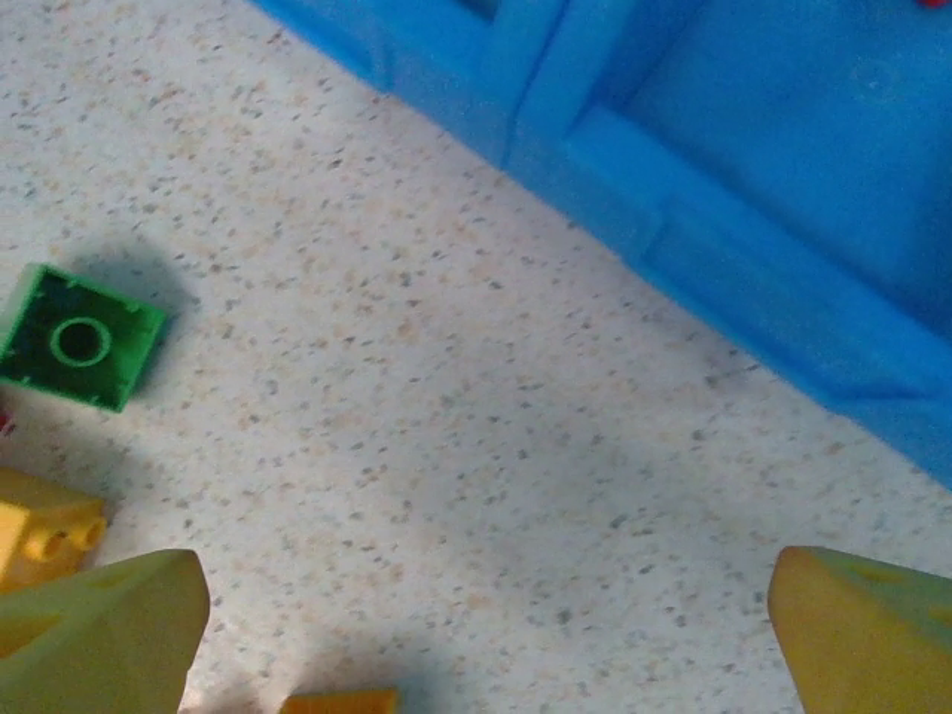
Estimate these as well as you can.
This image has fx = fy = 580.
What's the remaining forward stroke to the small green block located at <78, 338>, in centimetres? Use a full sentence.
For the fingertips to be even with the small green block located at <78, 338>, the arm must advance 7.8 centimetres.
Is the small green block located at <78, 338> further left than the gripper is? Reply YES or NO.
YES
